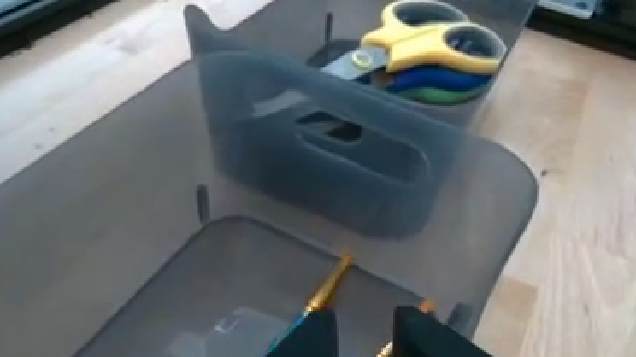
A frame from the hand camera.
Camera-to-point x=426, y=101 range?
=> Around 12.3 inches.
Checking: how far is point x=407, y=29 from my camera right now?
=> Around 12.8 inches.
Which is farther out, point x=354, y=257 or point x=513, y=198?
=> Point x=354, y=257.
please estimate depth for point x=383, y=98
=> Around 8.5 inches.
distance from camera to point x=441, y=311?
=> Around 9.5 inches.
